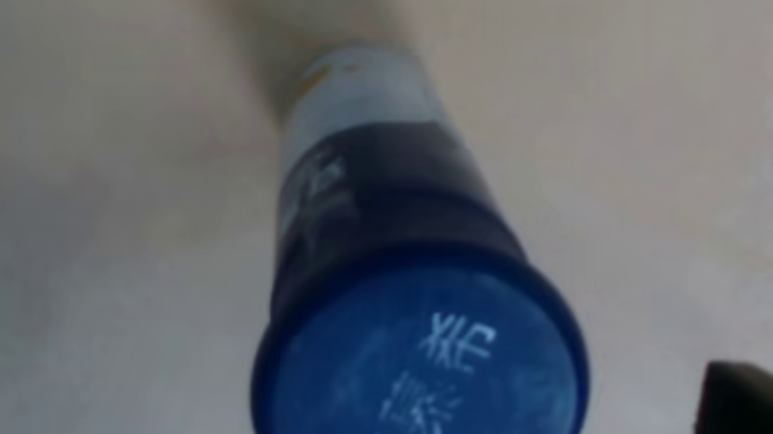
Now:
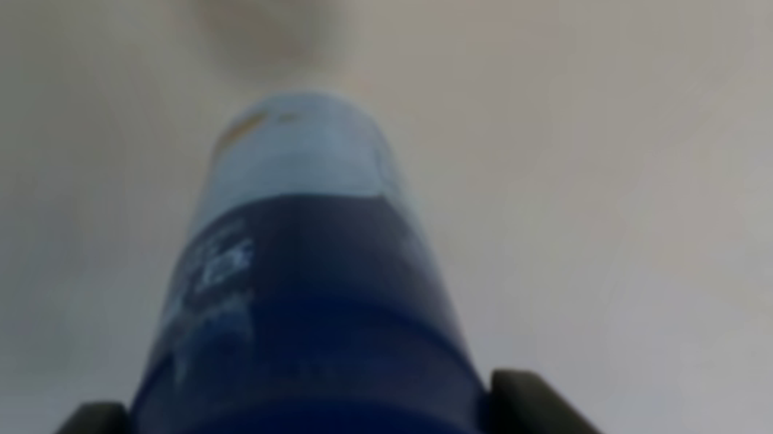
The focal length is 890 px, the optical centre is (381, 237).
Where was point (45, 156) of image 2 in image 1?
out of view
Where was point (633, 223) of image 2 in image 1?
[502, 127]
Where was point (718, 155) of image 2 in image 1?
[586, 45]
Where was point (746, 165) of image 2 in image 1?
[616, 53]
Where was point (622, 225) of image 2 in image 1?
[490, 130]
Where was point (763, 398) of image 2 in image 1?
[647, 296]
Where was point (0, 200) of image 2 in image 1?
out of view
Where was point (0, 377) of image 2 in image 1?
out of view
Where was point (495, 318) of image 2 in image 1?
hidden
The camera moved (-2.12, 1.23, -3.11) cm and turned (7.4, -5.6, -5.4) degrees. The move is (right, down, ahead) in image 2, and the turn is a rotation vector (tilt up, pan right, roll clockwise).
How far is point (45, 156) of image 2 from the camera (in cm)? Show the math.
Match in image 1: out of view, so can't triangulate
Depth by eye: about 32.7 cm
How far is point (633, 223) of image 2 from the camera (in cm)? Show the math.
Match in image 1: (502, 127)
Lens distortion: small
Without the rotation = (502, 127) rotated by (-7.4, 5.6, 5.4) degrees = (595, 258)
Shift in x = 595 - 633 = -38 px
Pixels from centre = 595 - 381 = 214 px
Depth = (focal length * move right - pixels from centre * move ahead) / shift = (890 * (-2.12) - 214 * (-3.11)) / (-38) = (-1886.8 - (-665.54)) / (-38) = -1221.26 / (-38) = 32.1 cm
